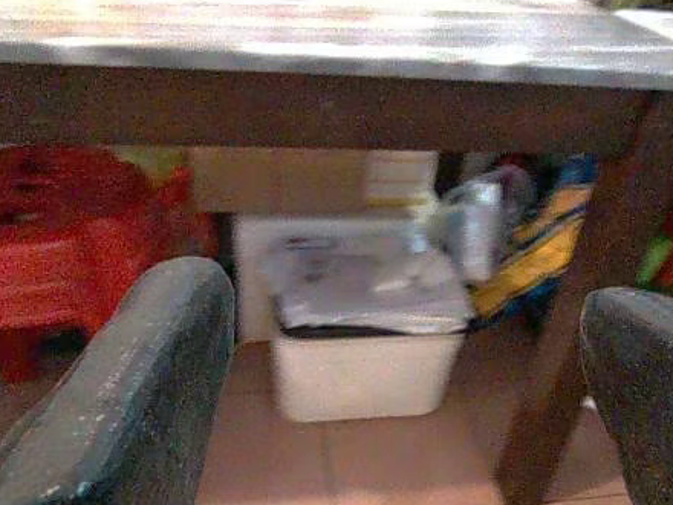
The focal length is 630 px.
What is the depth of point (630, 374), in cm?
8.8
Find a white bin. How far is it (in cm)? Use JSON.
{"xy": [377, 375], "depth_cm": 103.7}
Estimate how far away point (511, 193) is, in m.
1.180
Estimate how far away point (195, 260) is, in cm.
9.6
